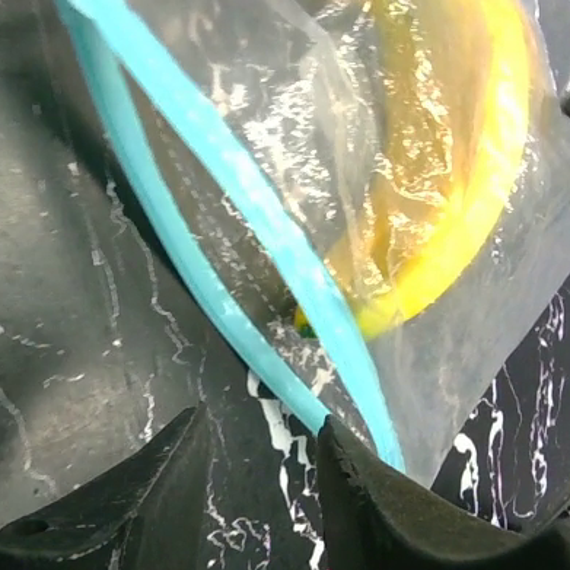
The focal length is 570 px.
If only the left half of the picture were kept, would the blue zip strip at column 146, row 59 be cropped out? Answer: no
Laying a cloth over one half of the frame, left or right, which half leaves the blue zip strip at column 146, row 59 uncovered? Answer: right
